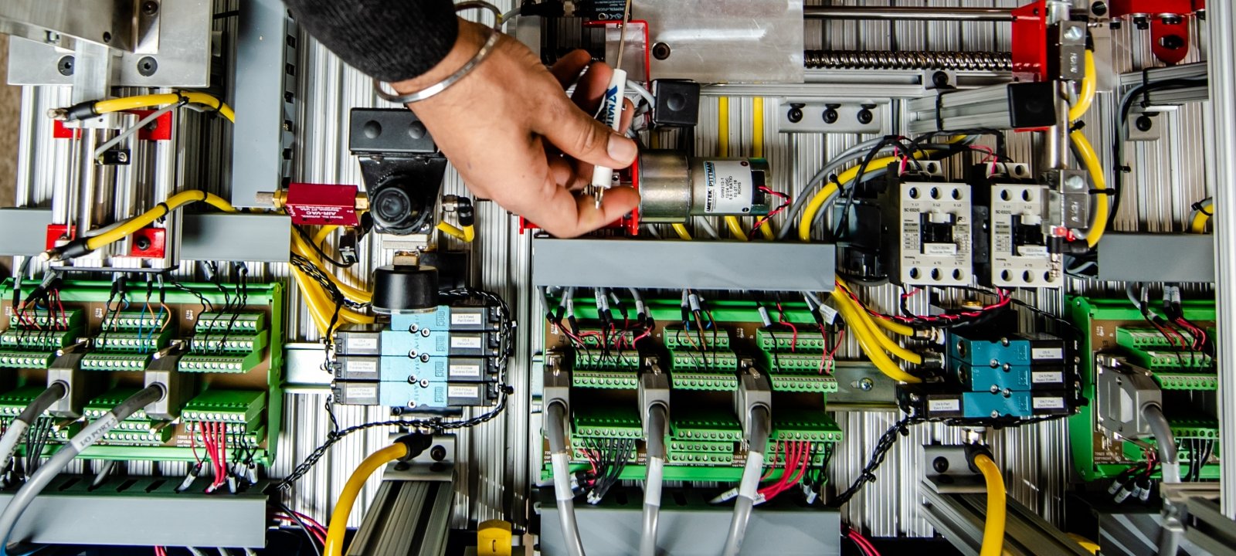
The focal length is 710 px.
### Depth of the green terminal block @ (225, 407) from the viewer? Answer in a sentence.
The distance between the lens and the green terminal block @ (225, 407) is 46.3 cm.

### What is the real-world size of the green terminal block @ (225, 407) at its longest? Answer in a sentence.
Physically, the green terminal block @ (225, 407) is about 5.5 cm in length.

